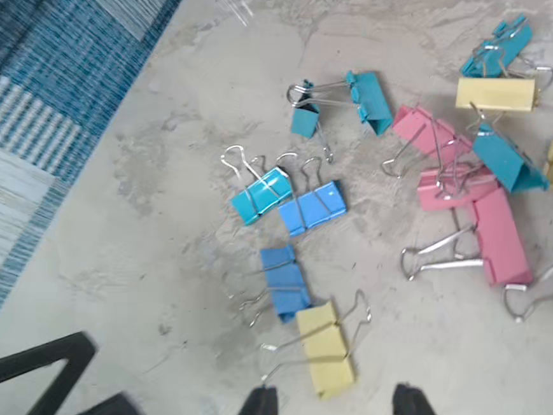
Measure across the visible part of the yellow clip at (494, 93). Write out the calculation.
Physical span ≈ 5.1 cm
Edges: (457, 93), (536, 95)
Span in pixels = √((536 - 457)² + (95 - 93)²) = 79 px
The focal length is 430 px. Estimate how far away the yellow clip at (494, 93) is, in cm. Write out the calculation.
Depth = focal length · physical span / span in pixels = 430 · 5.1 / 79 = 27.8 cm
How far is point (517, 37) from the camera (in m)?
0.316
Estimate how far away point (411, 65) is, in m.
0.367
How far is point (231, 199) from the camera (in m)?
0.393
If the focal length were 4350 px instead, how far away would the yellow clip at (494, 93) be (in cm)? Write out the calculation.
Depth = focal length · physical span / span in pixels = 4350 · 5.1 / 79 = 280.8 cm
